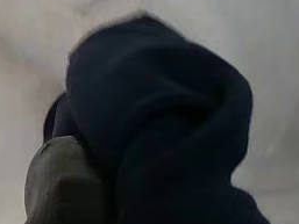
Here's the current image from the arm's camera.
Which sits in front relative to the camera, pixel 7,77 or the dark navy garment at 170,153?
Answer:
dark navy garment at 170,153
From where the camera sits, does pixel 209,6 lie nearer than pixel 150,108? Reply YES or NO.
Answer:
NO
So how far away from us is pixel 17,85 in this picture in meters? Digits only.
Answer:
0.647
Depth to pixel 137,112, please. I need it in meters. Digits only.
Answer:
0.086
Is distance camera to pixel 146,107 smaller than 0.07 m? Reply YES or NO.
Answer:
NO
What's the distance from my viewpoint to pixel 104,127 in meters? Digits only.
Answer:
0.089
